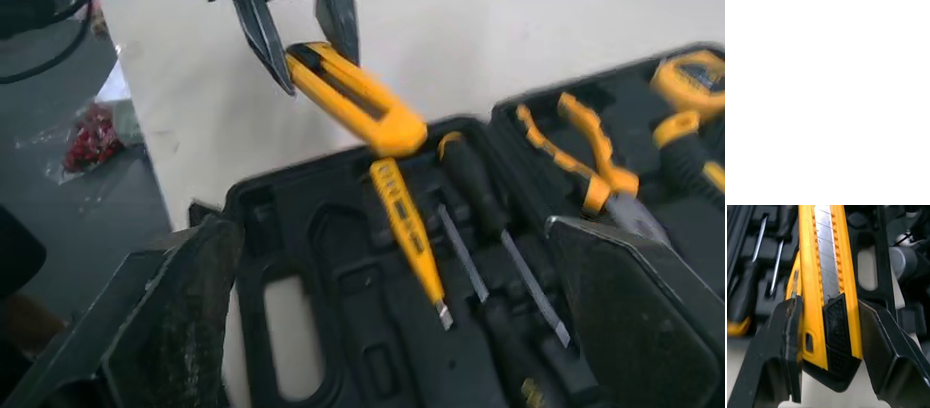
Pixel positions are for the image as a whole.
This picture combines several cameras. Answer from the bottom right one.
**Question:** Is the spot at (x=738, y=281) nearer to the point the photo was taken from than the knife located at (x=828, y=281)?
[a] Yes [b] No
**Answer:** [b]

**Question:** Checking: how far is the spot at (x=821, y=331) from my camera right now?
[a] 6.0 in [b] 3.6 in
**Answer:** [b]

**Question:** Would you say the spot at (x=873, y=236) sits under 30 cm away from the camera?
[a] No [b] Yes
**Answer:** [b]

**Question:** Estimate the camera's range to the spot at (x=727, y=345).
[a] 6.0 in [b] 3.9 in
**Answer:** [a]

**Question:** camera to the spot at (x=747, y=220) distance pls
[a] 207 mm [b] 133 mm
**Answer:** [a]

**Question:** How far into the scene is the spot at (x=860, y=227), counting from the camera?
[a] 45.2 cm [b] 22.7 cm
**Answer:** [b]

